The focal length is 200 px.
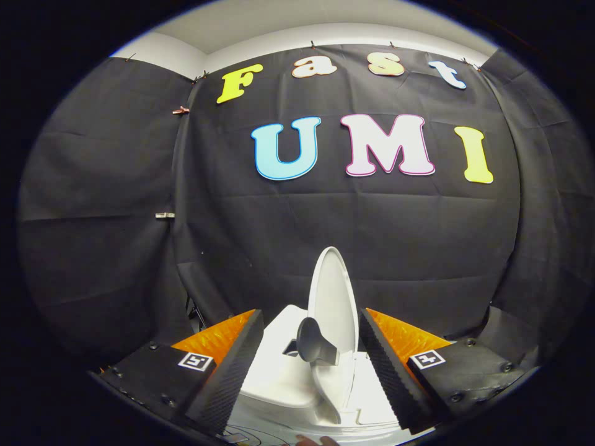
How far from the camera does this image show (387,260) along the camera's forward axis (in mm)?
719

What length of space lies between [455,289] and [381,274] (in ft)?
1.234

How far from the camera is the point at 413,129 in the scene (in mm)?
661

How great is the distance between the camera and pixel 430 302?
0.677 m

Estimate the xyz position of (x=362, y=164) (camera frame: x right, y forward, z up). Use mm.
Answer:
(243, 721, 260)

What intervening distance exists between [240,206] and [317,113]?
575mm

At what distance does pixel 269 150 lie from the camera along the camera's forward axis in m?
0.816

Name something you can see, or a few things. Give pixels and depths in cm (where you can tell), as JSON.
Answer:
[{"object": "small white toilet", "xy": [284, 371], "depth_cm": 27.6}, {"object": "grey handle-like knob", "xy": [313, 341]}]

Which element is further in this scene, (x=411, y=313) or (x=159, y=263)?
(x=159, y=263)

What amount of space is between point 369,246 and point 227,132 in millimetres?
895

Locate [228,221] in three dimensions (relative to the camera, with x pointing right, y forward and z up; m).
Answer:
(-0.313, 0.884, 0.010)

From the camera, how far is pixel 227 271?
90.8cm

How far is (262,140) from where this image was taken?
0.825 meters

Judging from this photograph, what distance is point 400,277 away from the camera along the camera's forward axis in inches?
27.85

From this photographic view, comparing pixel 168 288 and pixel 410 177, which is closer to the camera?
pixel 410 177

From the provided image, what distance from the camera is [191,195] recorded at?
0.934m

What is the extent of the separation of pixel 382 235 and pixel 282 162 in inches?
20.42

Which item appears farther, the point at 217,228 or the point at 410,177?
the point at 217,228
